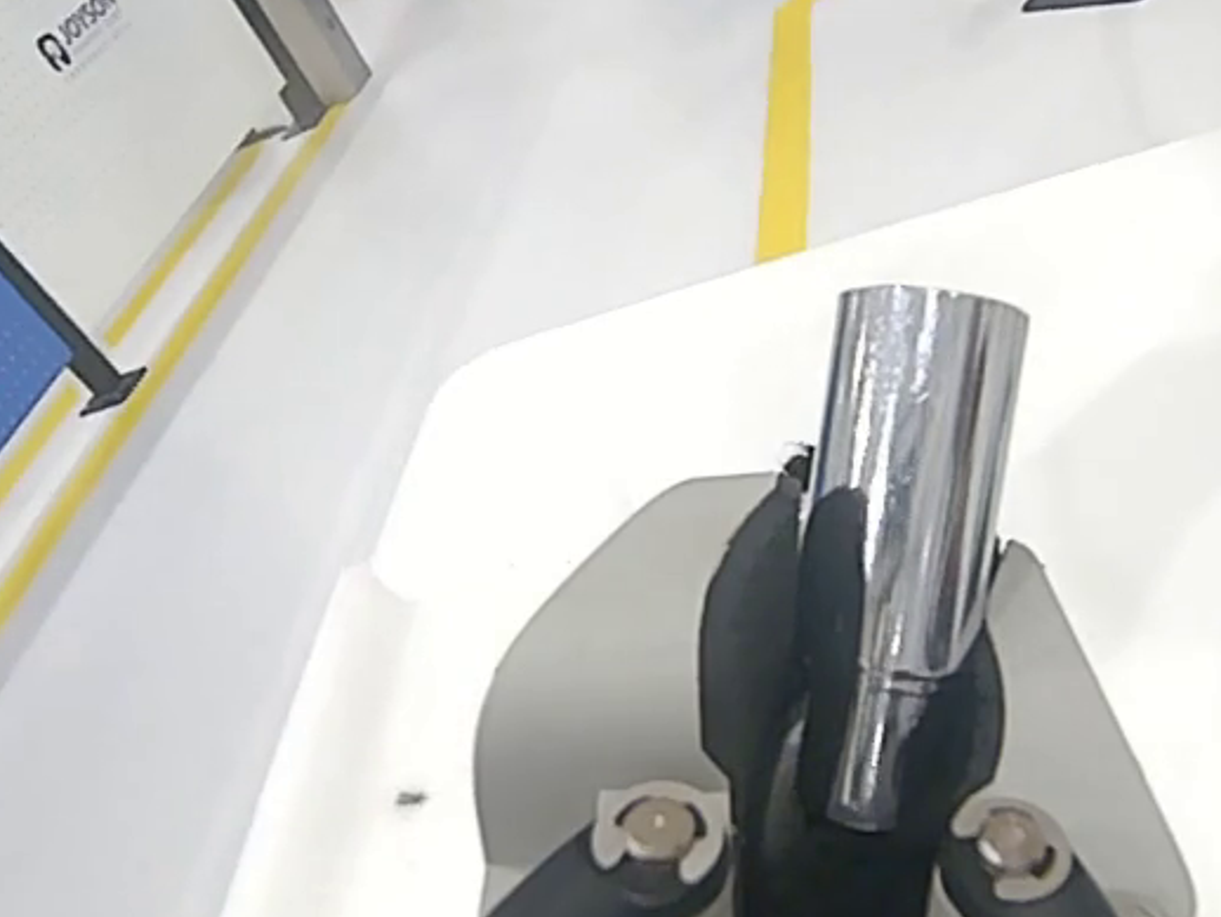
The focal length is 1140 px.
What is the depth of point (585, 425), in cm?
67.1
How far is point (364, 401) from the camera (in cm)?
220.8
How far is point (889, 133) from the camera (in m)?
2.202
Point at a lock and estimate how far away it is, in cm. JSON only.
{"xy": [911, 538], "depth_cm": 10.7}
